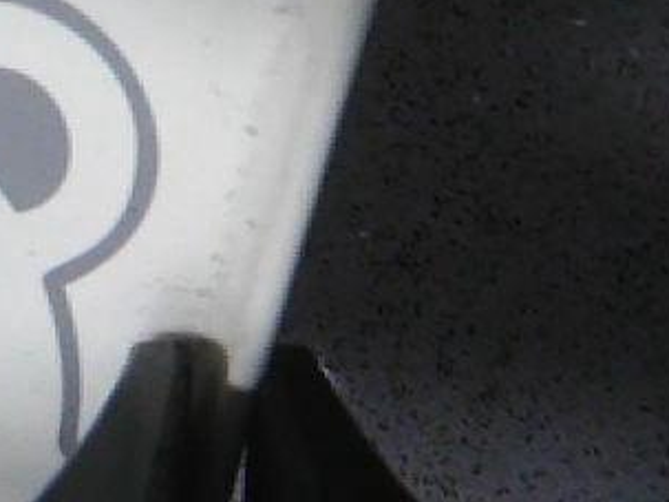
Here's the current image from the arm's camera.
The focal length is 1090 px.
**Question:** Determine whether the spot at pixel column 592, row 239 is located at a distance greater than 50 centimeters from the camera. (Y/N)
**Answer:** N.

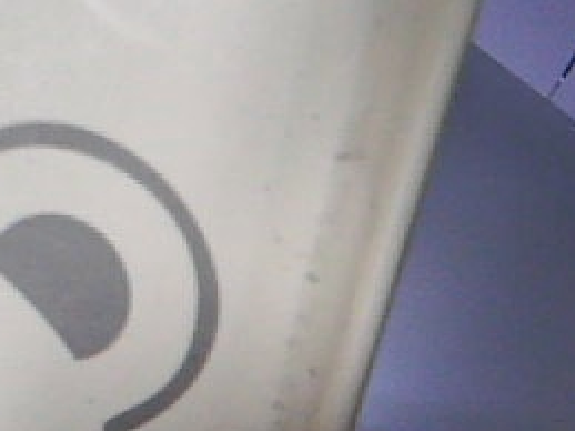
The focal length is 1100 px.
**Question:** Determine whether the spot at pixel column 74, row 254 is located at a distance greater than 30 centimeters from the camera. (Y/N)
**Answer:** N.

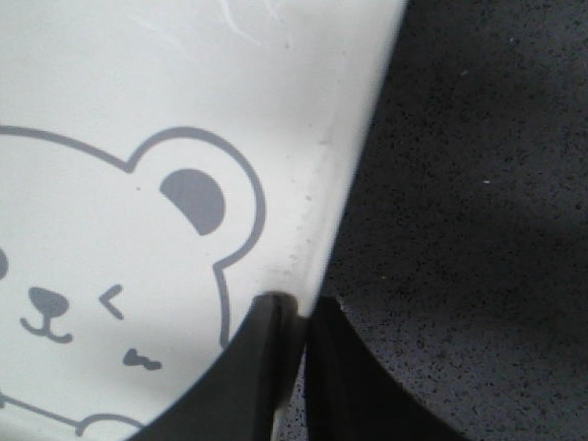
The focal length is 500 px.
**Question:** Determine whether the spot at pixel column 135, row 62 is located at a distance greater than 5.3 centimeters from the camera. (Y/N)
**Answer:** Y.

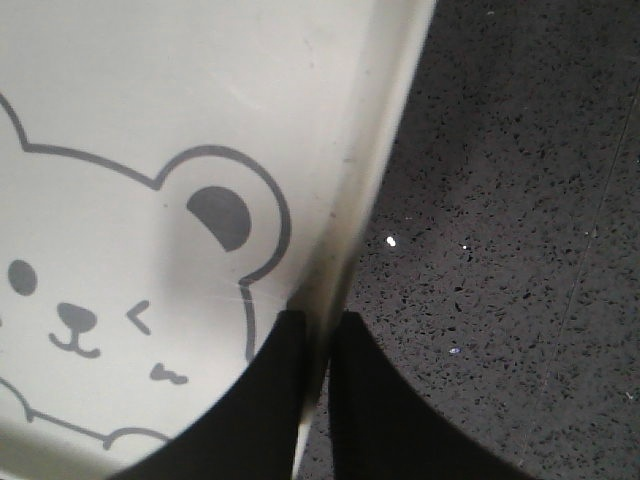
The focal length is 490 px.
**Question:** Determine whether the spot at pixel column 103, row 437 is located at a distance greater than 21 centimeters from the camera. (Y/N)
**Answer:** N.

